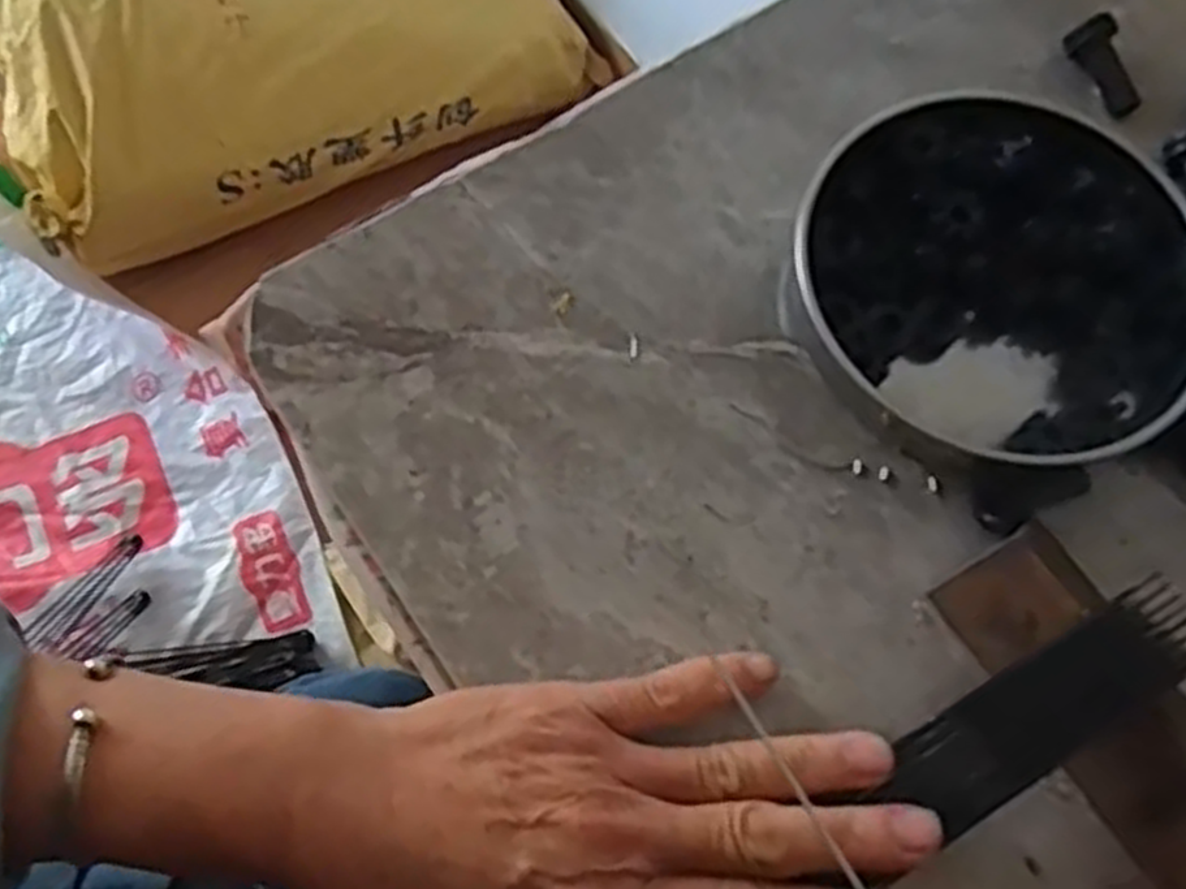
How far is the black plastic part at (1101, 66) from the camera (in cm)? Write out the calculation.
Opposite edges: (1079, 24), (1139, 107)
Actual size ≈ 3.9 cm
Size in pixels = √((1139 − 1079)² + (107 − 24)²) = 102 px
Focal length ≈ 1050 px
Depth = focal length × actual size / size in pixels = 1050 × 3.9 / 102 = 40.1 cm
